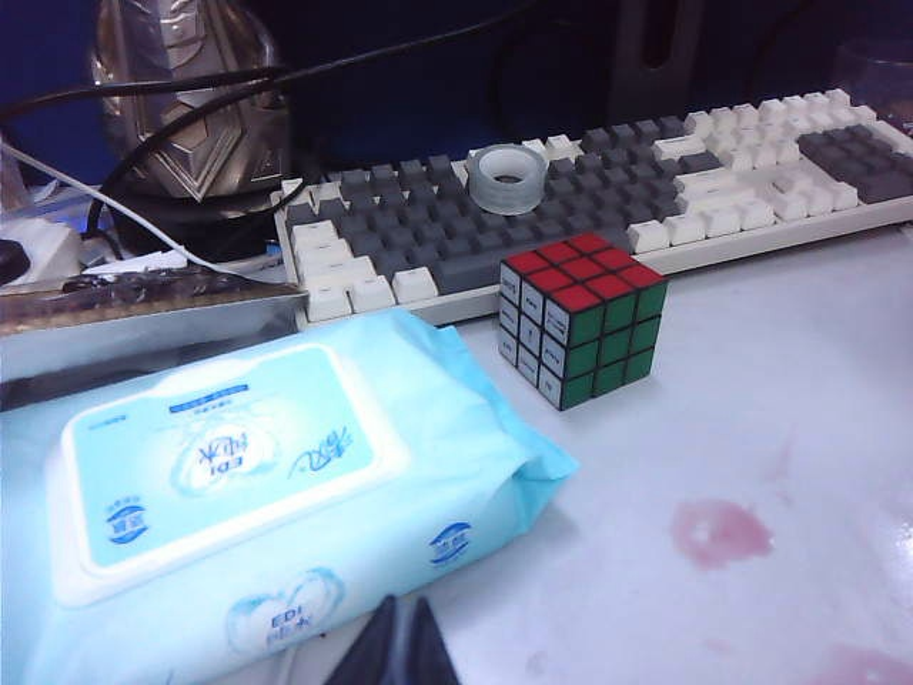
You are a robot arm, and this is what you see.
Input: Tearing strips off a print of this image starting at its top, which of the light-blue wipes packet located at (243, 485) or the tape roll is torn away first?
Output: The tape roll
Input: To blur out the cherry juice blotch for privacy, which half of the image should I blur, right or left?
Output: Right
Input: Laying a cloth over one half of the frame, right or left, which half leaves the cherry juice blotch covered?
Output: Right
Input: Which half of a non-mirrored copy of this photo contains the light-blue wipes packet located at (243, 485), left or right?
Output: Left
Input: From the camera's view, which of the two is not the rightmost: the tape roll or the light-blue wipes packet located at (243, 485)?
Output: The light-blue wipes packet
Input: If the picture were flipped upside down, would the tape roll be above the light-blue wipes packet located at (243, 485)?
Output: No
